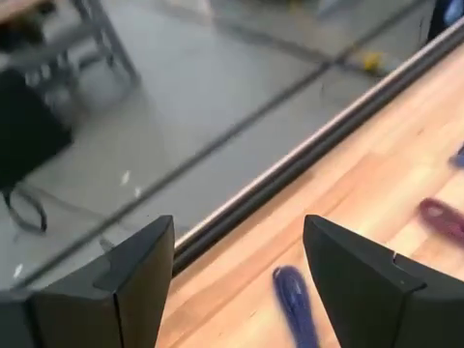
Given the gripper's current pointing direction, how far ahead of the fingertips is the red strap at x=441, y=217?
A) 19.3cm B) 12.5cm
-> A
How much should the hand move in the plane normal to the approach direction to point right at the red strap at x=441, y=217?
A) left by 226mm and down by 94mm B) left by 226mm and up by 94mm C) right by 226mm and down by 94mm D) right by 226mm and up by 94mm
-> C
